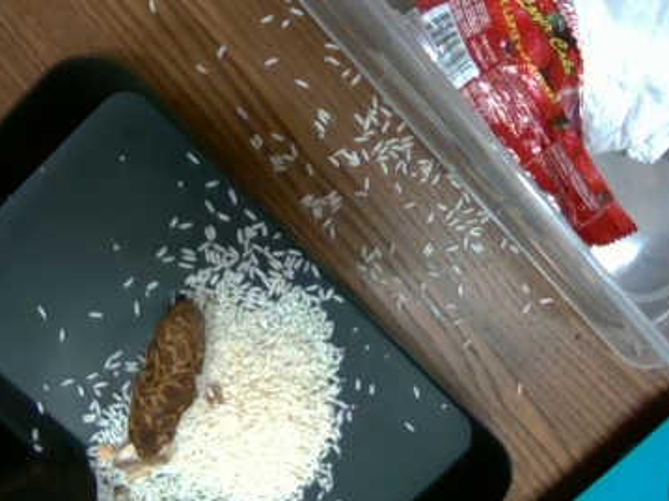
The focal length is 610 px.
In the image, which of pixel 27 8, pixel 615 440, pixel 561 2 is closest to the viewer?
pixel 561 2

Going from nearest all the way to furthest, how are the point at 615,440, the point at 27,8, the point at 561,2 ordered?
the point at 561,2 → the point at 27,8 → the point at 615,440

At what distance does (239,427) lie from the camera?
30.7 centimetres

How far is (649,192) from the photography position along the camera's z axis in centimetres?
29.0

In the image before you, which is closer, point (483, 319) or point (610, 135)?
point (610, 135)

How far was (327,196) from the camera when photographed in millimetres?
295

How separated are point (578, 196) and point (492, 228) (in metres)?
0.057

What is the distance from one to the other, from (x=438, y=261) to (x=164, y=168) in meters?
0.138

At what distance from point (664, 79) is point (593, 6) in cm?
4.2

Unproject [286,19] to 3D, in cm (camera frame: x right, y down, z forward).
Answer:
(-2.2, -10.6, 28.3)

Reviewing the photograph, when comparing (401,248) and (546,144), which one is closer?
(546,144)

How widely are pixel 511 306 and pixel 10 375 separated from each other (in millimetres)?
250

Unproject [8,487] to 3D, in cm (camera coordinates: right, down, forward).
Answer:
(-4.1, 3.0, 7.8)

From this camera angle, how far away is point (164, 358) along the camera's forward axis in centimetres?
28.3

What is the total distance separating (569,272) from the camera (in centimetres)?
29.6

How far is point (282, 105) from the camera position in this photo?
0.289 meters

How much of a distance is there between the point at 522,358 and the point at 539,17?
165 mm

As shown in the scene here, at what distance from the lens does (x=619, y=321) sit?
298 mm

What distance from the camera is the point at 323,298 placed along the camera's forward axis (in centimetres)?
30.0

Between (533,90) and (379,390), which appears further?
(379,390)

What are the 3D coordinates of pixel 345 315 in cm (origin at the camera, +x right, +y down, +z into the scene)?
(0.6, 3.2, 30.1)

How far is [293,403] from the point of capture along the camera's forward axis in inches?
12.06

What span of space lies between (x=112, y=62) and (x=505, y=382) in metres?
0.241
